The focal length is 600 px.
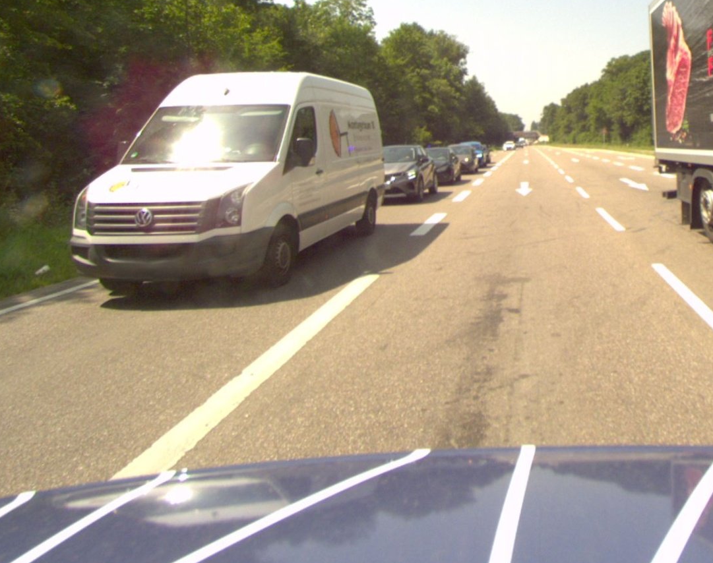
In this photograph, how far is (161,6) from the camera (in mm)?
24690

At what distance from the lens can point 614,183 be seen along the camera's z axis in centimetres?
1931

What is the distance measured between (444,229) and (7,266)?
6.34 meters

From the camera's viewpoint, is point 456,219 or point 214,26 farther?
point 214,26

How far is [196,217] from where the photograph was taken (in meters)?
6.44

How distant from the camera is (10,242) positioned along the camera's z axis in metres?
11.6

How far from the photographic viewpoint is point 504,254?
8675 millimetres

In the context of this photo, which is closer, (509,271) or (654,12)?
(509,271)

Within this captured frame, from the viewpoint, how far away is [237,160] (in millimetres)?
8578

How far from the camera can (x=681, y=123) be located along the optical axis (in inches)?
288

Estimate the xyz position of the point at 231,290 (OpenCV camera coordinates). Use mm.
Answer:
(-1146, 44, 6677)

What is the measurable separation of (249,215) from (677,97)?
5747mm

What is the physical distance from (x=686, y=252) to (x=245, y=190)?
227 inches

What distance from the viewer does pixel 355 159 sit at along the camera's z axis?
32.3 ft

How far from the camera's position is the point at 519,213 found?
13.2 metres

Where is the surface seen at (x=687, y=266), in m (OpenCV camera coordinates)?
(4.10, -0.07, 6.93)

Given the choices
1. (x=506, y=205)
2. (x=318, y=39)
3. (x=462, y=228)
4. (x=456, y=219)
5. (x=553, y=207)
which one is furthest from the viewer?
(x=318, y=39)

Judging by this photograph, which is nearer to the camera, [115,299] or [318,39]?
[115,299]

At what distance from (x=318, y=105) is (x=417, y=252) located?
2665mm

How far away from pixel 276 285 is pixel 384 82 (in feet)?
161

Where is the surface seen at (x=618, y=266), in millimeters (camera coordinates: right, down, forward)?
(3320, -94, 7326)

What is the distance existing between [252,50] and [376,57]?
2334cm

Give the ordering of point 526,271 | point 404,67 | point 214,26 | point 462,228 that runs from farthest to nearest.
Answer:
point 404,67, point 214,26, point 462,228, point 526,271
